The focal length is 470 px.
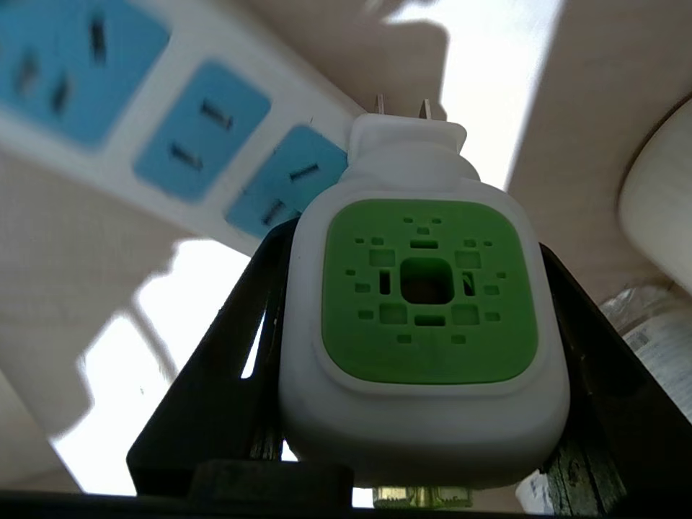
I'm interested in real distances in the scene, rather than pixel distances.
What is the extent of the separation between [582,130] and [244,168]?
0.13 meters

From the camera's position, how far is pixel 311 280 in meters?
0.08

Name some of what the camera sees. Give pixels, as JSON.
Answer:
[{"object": "power strip", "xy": [120, 122]}]

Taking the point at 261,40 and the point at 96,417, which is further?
the point at 96,417

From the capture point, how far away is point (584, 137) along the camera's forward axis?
0.584 ft

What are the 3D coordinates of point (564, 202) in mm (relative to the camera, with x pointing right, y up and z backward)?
(95, 25, -199)

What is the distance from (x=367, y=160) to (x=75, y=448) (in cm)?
21.9

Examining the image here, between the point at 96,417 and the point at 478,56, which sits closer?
the point at 478,56

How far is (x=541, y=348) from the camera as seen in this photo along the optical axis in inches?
2.99

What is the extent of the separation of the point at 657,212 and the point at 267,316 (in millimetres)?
171

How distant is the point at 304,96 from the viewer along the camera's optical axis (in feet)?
0.44

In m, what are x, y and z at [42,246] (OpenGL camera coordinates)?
(-0.100, 0.004, -0.159)

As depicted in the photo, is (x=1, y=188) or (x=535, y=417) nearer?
(x=535, y=417)

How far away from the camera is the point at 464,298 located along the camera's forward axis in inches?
3.12

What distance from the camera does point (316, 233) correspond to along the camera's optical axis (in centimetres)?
8.9

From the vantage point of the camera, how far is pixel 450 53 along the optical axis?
0.473 feet

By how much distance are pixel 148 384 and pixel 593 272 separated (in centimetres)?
22.7

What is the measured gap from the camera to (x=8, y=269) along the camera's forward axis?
0.16 m
